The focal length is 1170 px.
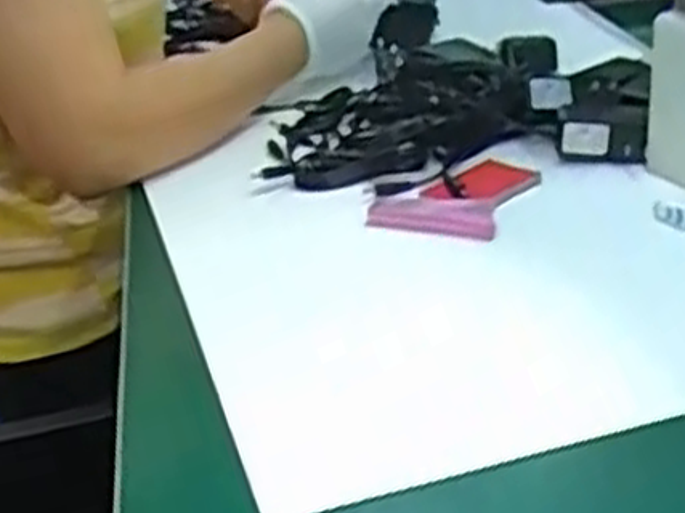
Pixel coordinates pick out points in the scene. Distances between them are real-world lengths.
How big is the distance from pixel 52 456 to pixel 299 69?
36.4cm

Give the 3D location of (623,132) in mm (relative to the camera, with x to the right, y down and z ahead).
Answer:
(188, -83, 768)

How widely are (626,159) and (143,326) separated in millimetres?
348

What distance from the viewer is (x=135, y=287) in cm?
64.2

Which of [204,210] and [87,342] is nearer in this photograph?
[204,210]

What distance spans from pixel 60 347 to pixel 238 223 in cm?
19.5

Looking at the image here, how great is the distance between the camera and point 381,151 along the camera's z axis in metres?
0.80

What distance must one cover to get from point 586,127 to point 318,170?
0.597 ft

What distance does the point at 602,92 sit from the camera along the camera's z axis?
802mm

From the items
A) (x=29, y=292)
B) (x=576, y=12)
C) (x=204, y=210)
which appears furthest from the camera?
(x=576, y=12)

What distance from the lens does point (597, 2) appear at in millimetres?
1242

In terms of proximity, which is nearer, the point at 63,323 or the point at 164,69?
the point at 164,69

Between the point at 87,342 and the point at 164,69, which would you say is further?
the point at 87,342

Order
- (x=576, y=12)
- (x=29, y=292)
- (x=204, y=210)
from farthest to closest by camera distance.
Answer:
(x=576, y=12)
(x=29, y=292)
(x=204, y=210)

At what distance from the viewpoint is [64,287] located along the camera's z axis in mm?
901

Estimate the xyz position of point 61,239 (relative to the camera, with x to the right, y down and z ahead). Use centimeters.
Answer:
(-20.6, -1.3, 88.1)

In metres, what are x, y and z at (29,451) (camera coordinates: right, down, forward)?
(-0.186, 0.116, 0.720)

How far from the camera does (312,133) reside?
0.85 metres

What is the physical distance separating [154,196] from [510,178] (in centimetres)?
24.1

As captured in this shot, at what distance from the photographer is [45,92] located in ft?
2.73

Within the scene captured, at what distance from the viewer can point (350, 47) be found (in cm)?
95.7

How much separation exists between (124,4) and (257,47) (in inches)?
4.05

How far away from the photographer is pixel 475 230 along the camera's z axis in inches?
27.59
